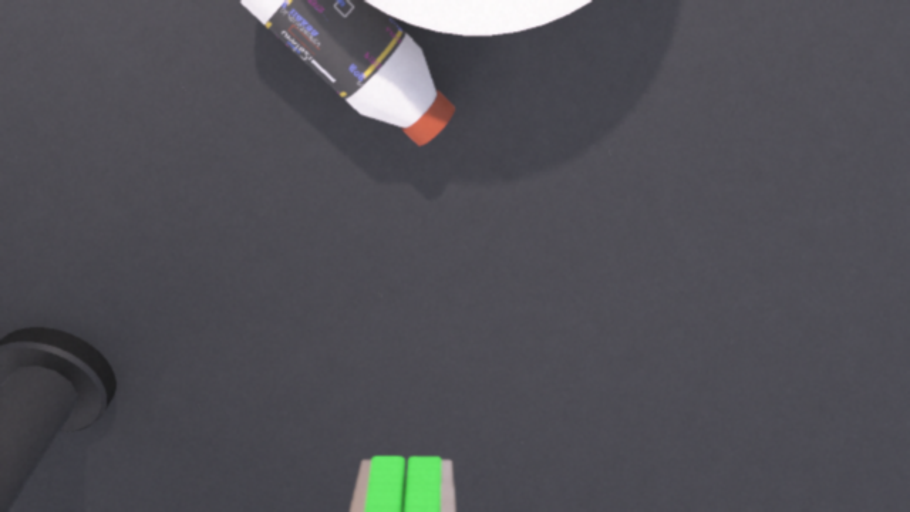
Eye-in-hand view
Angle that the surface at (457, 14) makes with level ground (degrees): 77
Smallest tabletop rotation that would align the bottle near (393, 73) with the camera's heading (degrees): 44
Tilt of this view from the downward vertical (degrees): 32
